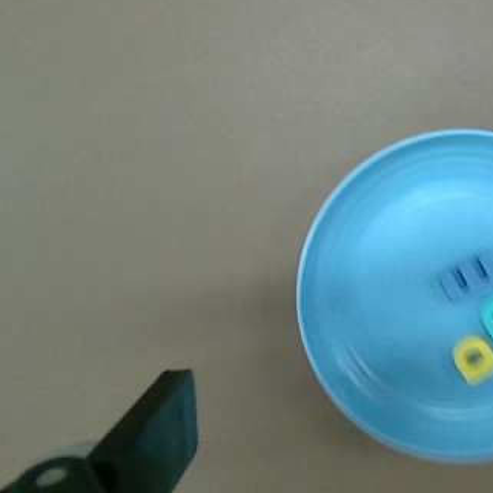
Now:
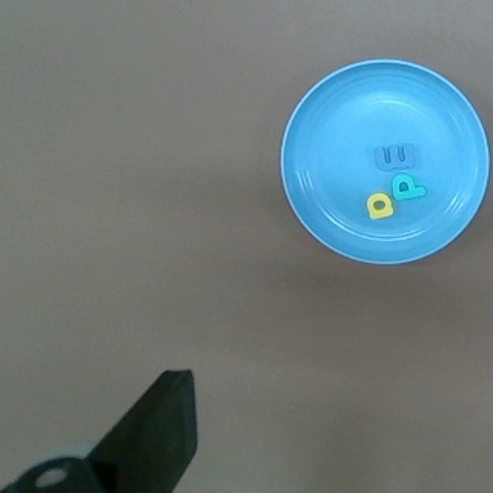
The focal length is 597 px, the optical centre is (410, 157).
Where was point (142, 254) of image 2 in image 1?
out of view
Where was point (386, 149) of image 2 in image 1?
[455, 269]
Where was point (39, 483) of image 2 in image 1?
on the gripper
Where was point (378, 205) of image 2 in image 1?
[472, 357]
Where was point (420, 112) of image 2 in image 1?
[486, 198]
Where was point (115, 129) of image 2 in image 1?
[42, 375]
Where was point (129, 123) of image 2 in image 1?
[61, 359]
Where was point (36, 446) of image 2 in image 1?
out of view
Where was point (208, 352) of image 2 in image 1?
out of view
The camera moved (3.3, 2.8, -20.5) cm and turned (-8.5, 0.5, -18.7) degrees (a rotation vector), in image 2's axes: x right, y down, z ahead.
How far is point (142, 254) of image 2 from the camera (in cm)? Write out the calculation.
Same point in image 1: out of view, so can't triangulate
Depth ~ 60.4 cm
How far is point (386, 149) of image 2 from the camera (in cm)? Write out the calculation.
Same point in image 1: (455, 269)
Lens distortion: small
With the camera's turn undone = (455, 269) rotated by (8.5, -0.5, 18.7) degrees = (426, 188)
Disparity in x = 426 - 386 = 40 px
Pixels from centre = 426 - 410 = 16 px
Depth = (focal length * move right - pixels from centre * move ahead) / disparity = (597 * 3.3 - 16 * (-20.5)) / 40 = (1970.1 - (-328)) / 40 = 2298.1 / 40 = 57.5 cm
